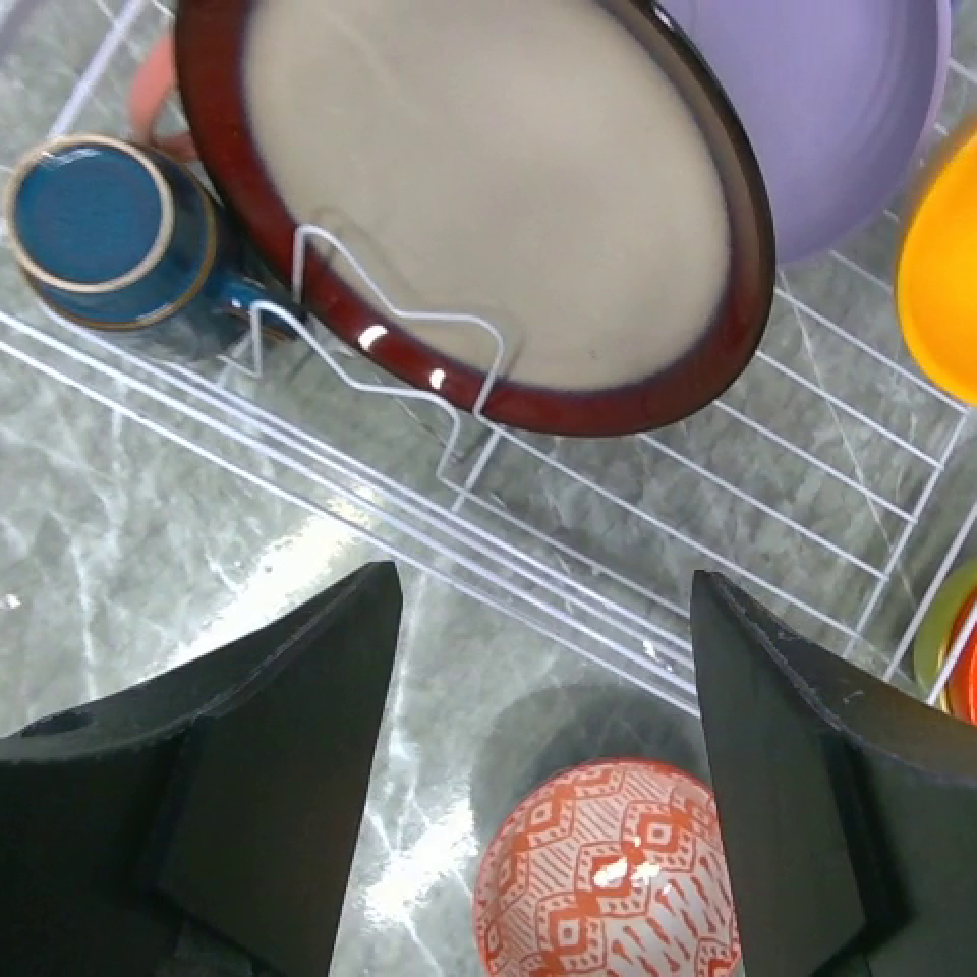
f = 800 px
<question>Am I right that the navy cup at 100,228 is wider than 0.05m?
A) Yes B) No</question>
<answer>A)</answer>
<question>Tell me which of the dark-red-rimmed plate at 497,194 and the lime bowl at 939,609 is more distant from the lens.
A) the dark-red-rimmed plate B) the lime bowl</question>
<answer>B)</answer>
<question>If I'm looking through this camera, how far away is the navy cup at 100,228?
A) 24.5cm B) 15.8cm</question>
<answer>A)</answer>
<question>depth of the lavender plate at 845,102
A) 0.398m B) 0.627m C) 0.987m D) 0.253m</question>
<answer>D)</answer>
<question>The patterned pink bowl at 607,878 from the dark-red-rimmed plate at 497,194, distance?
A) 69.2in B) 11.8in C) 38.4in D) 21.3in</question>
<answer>B)</answer>
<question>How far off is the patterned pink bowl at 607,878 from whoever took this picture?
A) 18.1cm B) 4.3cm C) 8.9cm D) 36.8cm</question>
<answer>D)</answer>
